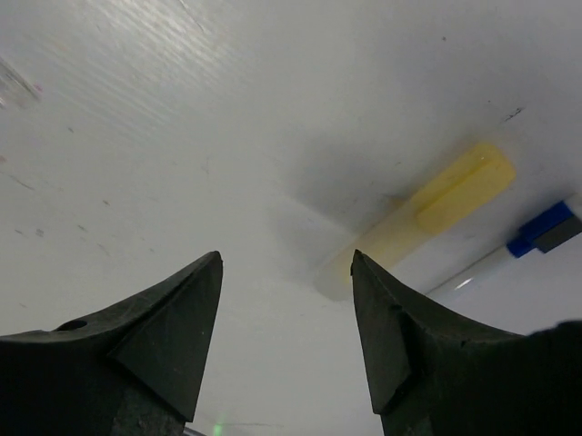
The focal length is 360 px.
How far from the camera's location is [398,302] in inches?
3.63

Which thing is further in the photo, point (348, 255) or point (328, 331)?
point (328, 331)

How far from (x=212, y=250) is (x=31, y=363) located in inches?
6.83

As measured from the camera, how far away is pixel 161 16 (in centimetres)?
14.8

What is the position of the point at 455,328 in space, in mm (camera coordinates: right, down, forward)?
(33, 24, 75)

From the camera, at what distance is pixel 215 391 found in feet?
1.050

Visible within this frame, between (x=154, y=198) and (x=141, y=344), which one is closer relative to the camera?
(x=141, y=344)

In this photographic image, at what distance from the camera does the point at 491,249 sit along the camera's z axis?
0.627 ft

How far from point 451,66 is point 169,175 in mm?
146

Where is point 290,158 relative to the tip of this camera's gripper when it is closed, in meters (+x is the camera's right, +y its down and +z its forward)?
(0.002, -0.047, 0.028)

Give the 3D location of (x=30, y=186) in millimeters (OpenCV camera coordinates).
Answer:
(-160, -18, 212)

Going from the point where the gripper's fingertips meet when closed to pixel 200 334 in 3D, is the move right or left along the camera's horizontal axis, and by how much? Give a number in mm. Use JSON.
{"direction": "left", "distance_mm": 28}

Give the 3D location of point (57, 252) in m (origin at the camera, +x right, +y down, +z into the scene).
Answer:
(-0.164, 0.025, 0.242)

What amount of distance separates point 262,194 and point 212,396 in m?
0.230

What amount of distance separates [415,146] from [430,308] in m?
0.096

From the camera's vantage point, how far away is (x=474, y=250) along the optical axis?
0.193 metres

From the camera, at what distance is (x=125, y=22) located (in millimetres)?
151

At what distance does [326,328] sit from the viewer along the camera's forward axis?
0.814 ft

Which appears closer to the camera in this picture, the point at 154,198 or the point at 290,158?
the point at 290,158

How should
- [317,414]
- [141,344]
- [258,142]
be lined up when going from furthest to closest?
[317,414], [258,142], [141,344]

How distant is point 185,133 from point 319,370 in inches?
8.03

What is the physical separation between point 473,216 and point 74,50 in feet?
0.678

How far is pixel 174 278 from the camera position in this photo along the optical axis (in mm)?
115

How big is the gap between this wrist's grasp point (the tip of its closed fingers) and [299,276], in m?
0.076

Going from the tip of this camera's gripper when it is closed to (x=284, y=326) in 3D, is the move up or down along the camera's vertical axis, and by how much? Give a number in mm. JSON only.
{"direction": "down", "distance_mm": 60}

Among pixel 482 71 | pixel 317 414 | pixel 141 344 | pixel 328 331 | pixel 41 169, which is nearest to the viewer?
pixel 141 344

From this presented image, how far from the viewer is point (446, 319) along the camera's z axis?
8.1 centimetres
